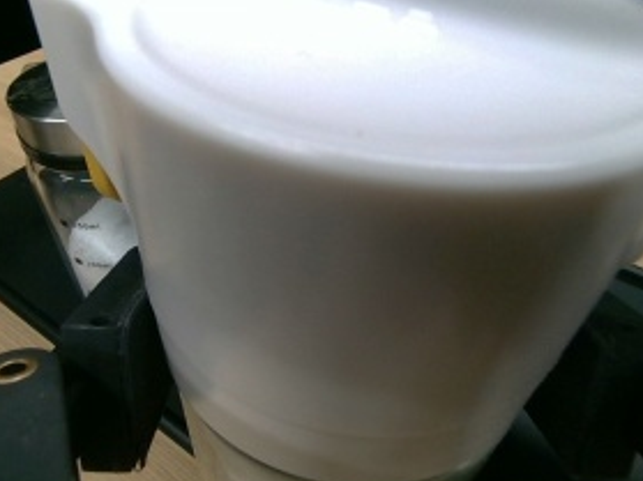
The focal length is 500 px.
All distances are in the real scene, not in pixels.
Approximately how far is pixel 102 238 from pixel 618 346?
0.532 ft

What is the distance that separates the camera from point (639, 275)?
0.802ft

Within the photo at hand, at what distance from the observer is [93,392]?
0.221 ft

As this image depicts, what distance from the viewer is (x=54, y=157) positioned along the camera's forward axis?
0.15 meters

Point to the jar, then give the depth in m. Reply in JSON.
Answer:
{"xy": [58, 178], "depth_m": 0.160}

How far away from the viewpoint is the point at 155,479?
178mm

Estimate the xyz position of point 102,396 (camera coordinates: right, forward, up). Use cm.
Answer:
(-3.0, 6.8, -2.2)

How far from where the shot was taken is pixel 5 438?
51mm

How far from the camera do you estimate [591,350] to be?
0.234ft

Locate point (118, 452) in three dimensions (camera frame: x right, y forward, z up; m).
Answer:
(-0.029, 0.070, -0.030)

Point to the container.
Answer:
(381, 215)

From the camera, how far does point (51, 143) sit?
15.0 cm

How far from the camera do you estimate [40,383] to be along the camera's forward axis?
59 millimetres
